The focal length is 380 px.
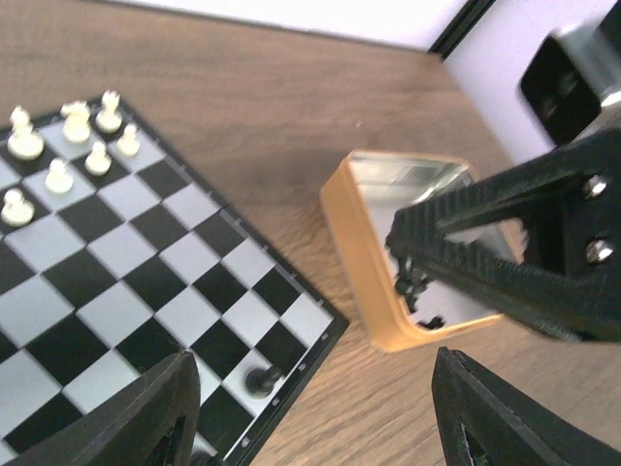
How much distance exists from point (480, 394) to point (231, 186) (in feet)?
1.02

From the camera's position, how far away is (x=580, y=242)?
12.3cm

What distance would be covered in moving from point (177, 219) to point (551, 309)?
252 millimetres

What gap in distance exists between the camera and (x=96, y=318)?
0.766 ft

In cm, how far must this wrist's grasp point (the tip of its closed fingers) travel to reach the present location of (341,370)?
22.8

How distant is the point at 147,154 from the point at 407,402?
29.9 cm

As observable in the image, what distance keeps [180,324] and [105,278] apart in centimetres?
5.8

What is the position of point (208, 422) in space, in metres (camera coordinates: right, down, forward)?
(-0.066, 0.115, 0.233)

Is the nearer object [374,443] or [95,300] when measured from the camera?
[95,300]

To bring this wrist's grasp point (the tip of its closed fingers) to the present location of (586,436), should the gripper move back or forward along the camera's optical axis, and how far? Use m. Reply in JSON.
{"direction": "back", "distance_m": 0.040}

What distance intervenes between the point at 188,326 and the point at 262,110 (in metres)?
0.26

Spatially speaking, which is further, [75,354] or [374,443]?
[374,443]

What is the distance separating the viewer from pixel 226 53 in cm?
44.3

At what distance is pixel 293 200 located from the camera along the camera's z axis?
1.236 feet

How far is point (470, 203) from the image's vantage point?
133 millimetres

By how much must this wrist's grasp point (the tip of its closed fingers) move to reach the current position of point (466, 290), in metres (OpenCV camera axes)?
(0.056, -0.014, 0.047)

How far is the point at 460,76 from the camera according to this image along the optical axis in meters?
0.74

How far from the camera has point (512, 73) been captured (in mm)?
666

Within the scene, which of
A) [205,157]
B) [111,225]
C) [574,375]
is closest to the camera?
[111,225]

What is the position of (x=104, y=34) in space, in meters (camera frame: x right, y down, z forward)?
(-0.209, -0.201, 0.374)

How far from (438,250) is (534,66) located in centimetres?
10.9

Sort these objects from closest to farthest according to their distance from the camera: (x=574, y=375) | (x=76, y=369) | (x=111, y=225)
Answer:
(x=76, y=369)
(x=111, y=225)
(x=574, y=375)

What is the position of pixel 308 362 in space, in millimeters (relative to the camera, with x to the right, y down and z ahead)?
(-5, 94, 282)

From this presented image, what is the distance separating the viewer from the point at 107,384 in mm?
219

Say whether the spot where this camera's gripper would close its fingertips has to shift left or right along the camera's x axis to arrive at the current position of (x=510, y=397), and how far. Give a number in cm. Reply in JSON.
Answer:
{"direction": "right", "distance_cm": 3.4}

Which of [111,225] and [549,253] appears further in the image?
[111,225]

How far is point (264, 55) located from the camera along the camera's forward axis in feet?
1.55
